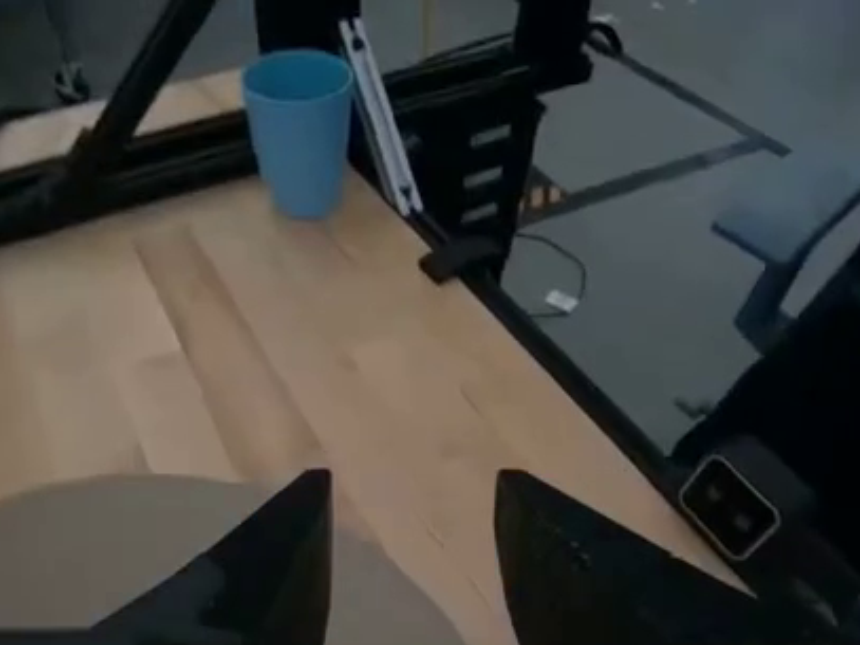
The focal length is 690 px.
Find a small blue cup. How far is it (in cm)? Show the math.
Pixel: (301, 81)
Edge pixels: (298, 51), (298, 218)
Size in pixels = 218 - 51 = 167 px
Real size: about 11.8 cm
Depth = focal length * real size / size in pixels = 690 * 11.8 / 167 = 48.8 cm
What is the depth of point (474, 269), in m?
0.492
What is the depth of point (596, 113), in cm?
239.9
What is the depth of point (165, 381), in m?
0.424
